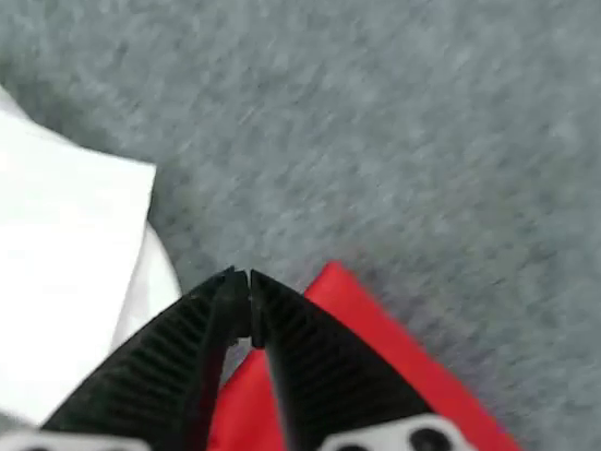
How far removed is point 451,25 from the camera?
0.207 m

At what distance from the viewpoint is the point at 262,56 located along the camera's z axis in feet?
0.628

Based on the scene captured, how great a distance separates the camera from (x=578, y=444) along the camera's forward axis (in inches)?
10.76

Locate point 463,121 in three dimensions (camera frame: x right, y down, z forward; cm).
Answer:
(7.0, -4.5, 21.7)

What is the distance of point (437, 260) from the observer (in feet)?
0.748

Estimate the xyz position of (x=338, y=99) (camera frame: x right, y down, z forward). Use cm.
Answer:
(1.6, -5.1, 20.2)

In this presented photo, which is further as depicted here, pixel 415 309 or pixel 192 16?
pixel 415 309

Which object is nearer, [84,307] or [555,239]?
[84,307]

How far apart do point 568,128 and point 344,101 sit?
10.7cm

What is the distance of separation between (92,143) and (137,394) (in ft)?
0.408

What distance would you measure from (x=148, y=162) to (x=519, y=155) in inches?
6.37

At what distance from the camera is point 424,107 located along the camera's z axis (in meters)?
0.212

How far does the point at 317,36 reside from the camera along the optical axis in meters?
0.195

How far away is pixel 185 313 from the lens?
111 mm

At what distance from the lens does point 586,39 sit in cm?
22.2

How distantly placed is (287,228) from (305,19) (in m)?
0.084

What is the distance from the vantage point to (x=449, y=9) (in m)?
0.205

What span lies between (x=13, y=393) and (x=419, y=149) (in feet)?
0.622

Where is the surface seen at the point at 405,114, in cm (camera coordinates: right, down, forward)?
(4.4, -4.7, 21.0)

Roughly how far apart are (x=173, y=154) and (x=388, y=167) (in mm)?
90
